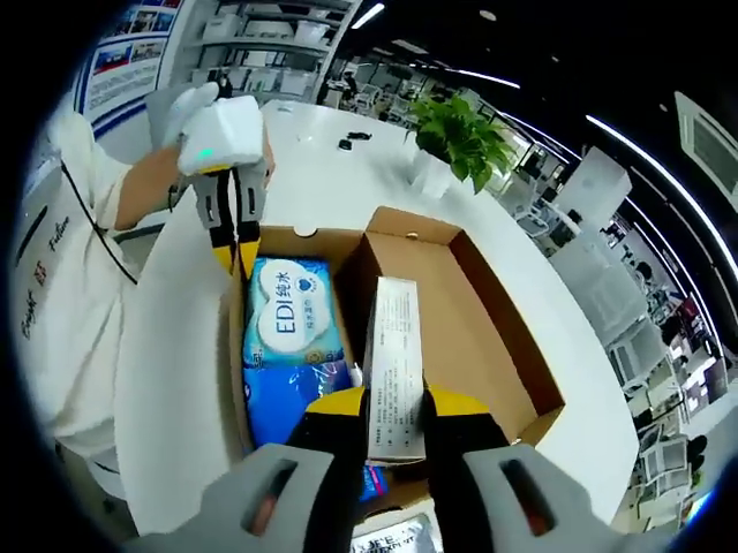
viewer distance to the white-and-green carton seen at <392, 357> - 11.9 cm.
pixel <476, 453> vs pixel <565, 172> closest - Pixel <476, 453>.
pixel <296, 318> z-depth - 21.9 cm.
real distance the white-and-green carton seen at <392, 357> to pixel <190, 247> - 35.5 cm.
est. distance pixel <296, 318> to pixel <421, 486> - 19.0 cm.
depth offset pixel <421, 486> relative to pixel <388, 413> - 4.3 cm.
nearest pick (pixel <190, 247>, pixel <577, 307>) - Pixel <190, 247>.
